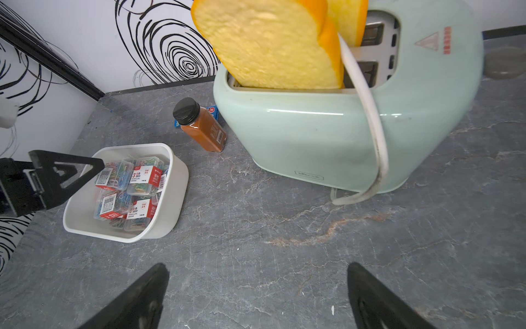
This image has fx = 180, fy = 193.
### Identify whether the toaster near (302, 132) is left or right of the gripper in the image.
right

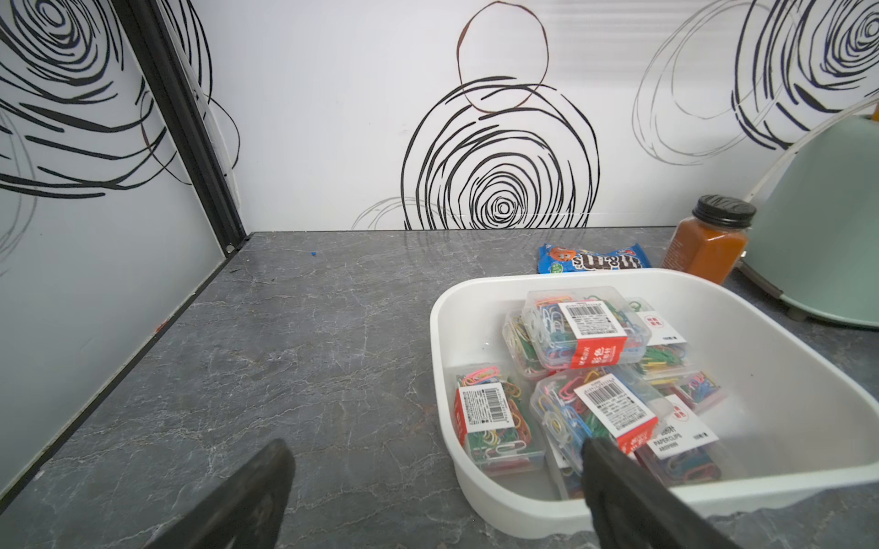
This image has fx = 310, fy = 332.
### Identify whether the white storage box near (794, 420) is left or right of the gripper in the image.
right

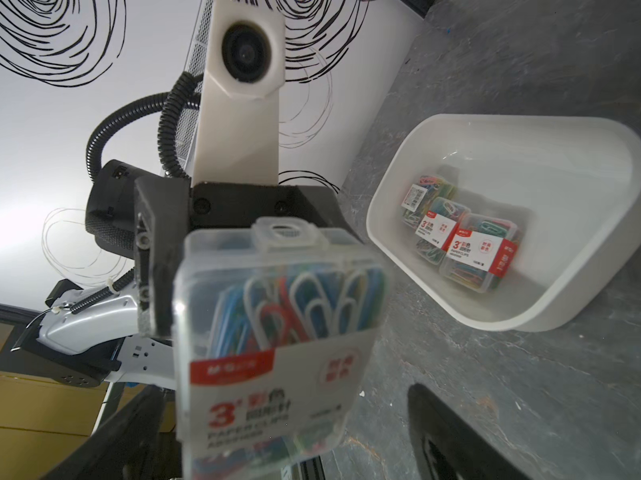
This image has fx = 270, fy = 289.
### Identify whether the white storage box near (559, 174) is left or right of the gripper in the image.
right

